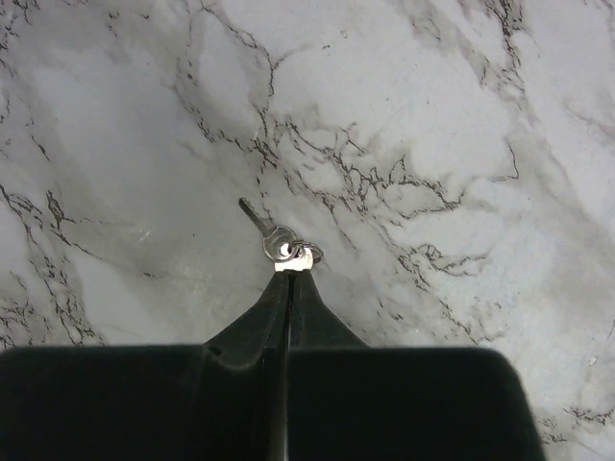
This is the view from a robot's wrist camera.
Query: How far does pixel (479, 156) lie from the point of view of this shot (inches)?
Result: Roughly 6.1 in
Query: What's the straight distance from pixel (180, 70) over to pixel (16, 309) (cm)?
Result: Roughly 12.2 cm
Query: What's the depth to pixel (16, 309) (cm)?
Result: Roughly 15.6 cm
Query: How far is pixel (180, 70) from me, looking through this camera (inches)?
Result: Roughly 6.3 in
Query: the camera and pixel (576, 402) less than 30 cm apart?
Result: Yes
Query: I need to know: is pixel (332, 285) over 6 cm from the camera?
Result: Yes
